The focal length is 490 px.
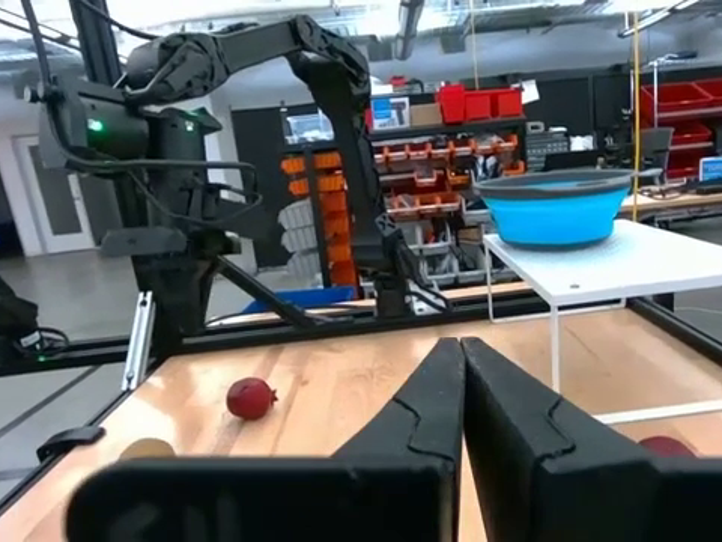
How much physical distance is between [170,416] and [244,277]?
236 millimetres

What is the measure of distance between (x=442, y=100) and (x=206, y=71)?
1845mm

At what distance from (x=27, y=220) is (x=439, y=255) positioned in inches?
185.46

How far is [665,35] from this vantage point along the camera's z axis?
442.9cm

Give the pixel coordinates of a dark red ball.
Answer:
[664, 446]

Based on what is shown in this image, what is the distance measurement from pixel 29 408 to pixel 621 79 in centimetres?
485.5

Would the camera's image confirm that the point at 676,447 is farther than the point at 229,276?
No

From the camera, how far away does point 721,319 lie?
2504mm

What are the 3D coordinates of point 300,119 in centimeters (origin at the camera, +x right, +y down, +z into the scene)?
(-32.8, -83.4, 273.5)

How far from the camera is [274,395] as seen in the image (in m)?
0.57

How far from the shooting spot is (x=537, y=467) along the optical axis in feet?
0.18

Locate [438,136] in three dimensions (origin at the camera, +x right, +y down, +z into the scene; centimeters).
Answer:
(36.5, -62.7, 224.8)

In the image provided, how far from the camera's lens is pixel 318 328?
0.77 m

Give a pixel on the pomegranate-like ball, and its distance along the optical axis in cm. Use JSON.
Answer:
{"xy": [250, 398], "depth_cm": 54.4}

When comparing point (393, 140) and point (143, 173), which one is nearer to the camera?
point (143, 173)

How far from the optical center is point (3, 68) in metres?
4.89

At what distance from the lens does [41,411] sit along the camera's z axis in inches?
102.65

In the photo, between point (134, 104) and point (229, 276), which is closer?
point (134, 104)

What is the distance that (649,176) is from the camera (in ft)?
10.26
